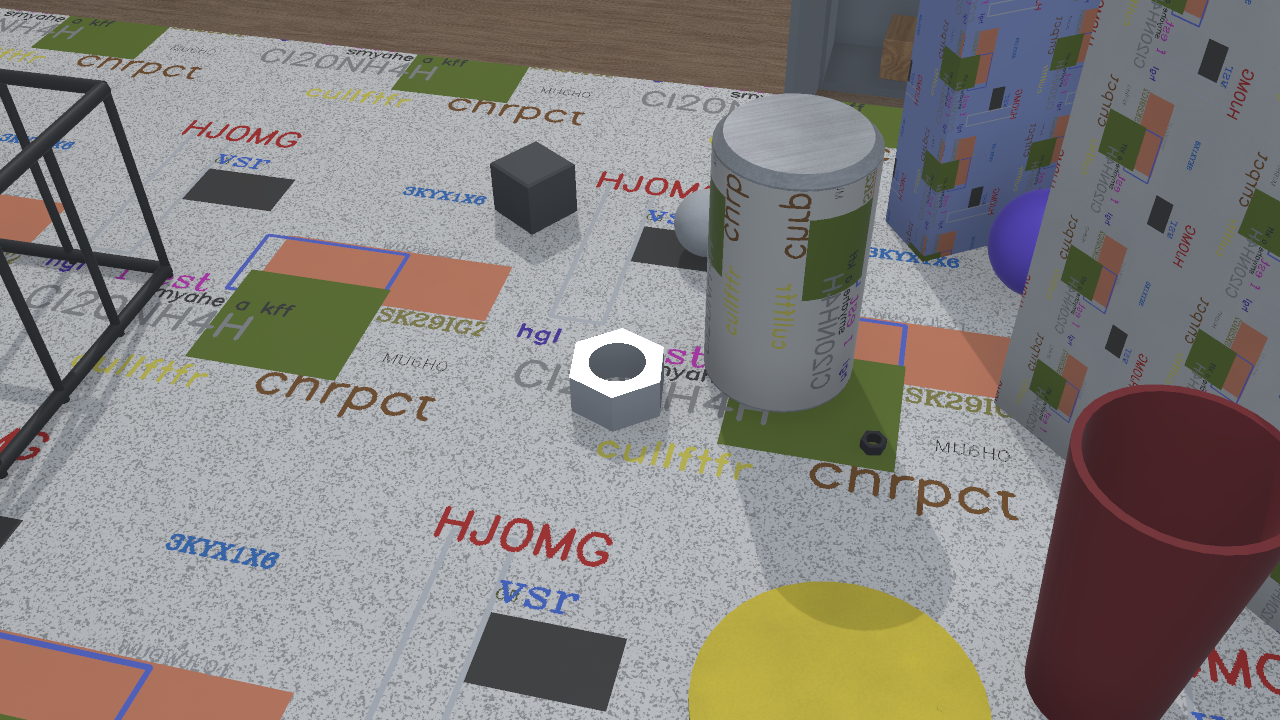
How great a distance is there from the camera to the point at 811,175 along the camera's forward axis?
1.429 feet

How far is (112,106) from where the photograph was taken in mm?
527

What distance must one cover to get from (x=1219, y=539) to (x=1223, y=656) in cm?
7.4

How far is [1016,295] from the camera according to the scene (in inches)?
22.65

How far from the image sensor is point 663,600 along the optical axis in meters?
0.445

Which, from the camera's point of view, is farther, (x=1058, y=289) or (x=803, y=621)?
(x=1058, y=289)

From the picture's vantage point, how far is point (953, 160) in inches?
21.92

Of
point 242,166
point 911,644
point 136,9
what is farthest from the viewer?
point 136,9

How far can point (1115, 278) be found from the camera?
1.425ft

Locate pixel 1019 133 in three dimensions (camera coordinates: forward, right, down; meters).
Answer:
(0.561, 0.178, -0.106)

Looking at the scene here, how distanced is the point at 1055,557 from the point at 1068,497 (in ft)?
0.091

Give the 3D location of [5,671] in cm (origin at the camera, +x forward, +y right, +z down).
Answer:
(42.5, -22.5, 11.0)

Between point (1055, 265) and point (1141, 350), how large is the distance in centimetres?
4.6

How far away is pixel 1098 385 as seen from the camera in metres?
0.462

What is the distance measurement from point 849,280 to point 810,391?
5.6 centimetres

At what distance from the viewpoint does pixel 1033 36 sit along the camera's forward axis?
52.6 cm

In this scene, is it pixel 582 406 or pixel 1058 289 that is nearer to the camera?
pixel 1058 289
